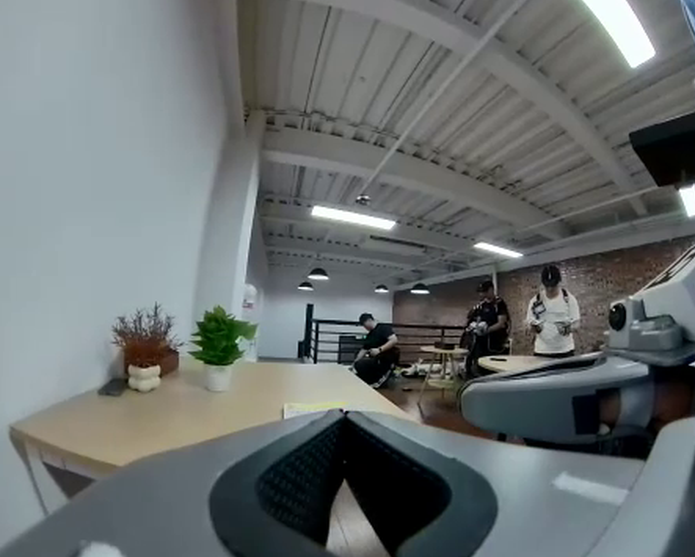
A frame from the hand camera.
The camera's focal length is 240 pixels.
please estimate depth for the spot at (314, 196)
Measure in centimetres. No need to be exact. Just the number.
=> 382
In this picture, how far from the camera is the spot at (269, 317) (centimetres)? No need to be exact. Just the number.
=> 499
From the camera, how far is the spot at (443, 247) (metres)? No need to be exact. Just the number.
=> 4.78
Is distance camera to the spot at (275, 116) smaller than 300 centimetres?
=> Yes
